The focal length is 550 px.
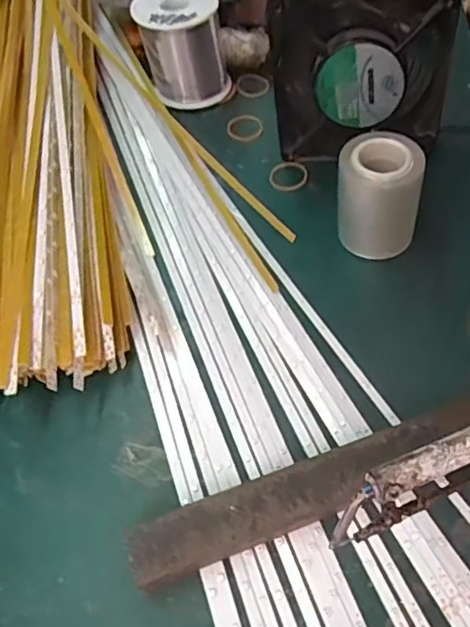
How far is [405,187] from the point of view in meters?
0.343

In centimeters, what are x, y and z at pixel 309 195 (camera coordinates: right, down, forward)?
(5.9, -8.7, 43.1)

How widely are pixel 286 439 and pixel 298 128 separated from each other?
9.91 inches

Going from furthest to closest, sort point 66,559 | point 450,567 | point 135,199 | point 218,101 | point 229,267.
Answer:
point 218,101, point 135,199, point 229,267, point 66,559, point 450,567

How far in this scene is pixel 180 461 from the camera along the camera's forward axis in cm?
31.1

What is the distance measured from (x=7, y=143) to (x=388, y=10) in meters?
0.279

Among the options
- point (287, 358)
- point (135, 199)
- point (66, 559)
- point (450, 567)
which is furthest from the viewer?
point (135, 199)

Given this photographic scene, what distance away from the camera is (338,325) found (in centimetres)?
35.2

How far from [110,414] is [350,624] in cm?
18.1

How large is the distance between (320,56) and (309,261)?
0.134m

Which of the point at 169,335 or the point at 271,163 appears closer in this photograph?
the point at 169,335

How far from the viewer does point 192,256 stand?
40.6 centimetres

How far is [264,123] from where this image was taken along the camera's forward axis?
1.591ft

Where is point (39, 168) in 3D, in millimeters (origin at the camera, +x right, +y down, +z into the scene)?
(-131, -97, 433)

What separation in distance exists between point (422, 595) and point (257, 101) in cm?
41.4

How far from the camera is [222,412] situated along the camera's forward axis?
1.071 ft

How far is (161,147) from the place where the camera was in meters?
0.474

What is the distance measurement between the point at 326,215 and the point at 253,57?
0.635ft

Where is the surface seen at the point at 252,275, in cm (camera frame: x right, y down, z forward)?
(1.4, -2.4, 38.6)

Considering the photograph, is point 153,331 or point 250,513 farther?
point 153,331

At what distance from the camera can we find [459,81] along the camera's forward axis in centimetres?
49.1

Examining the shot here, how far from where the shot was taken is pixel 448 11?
1.171 feet
